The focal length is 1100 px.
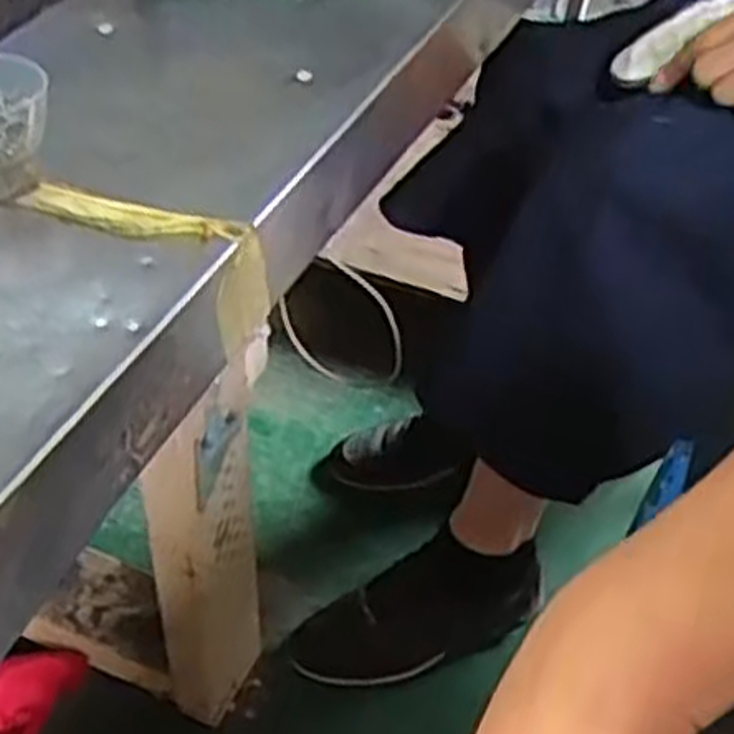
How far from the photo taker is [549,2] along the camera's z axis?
2.283 metres

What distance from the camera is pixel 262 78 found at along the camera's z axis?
0.764 m

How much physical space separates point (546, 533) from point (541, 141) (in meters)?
0.374

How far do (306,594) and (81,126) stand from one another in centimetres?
58.8

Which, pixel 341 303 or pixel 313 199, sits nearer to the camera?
pixel 313 199

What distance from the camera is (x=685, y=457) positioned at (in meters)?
0.690

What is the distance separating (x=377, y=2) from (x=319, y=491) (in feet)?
2.306

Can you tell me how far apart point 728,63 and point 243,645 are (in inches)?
25.82

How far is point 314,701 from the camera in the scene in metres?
1.110

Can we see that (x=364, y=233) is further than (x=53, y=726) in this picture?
Yes

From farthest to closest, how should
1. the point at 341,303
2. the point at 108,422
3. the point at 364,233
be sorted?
the point at 364,233, the point at 341,303, the point at 108,422

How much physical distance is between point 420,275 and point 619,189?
22.42 inches

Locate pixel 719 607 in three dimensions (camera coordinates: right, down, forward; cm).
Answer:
(9.0, 6.1, 28.1)

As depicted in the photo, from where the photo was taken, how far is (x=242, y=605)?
1.005 m

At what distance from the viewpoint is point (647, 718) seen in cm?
27.4

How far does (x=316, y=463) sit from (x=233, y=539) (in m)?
0.427

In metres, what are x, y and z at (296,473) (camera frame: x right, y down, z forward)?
(-0.086, 0.131, 1.342)

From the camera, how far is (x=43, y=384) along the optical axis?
0.420 meters

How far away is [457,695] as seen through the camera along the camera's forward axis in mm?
1123

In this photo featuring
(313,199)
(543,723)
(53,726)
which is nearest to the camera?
(543,723)

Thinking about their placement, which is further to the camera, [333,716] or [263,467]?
[263,467]

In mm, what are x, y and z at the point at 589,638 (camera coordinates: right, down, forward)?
(56, 69, 279)

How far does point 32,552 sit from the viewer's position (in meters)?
0.384
